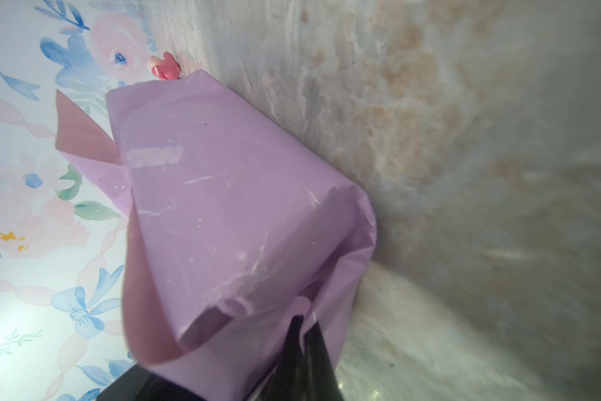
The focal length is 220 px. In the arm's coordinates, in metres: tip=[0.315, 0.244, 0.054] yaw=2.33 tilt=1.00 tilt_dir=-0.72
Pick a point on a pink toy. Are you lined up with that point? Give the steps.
Pink toy: at (164, 67)
Spot straight below the gripper: (369, 282)
Error right in the image ≈ -0.401 m
Error up in the image ≈ 0.076 m
Image right, in the arm's axes = (cos(yaw), sin(yaw)) = (cos(2.33), sin(2.33)) = (-0.688, 0.725)
Image up, in the arm's axes = (-sin(yaw), cos(yaw)) = (-0.725, -0.688)
Move = error right × image right + error up × image up = -0.401 × (-0.688, 0.725) + 0.076 × (-0.725, -0.688) = (0.221, -0.343) m
Goal = tip + move = (0.315, 0.244) + (0.221, -0.343) = (0.536, -0.099) m
Length of the move = √(0.221² + (-0.343)²) = 0.408 m
Lined up (within 0.02 m)? 0.408 ≥ 0.02, so no
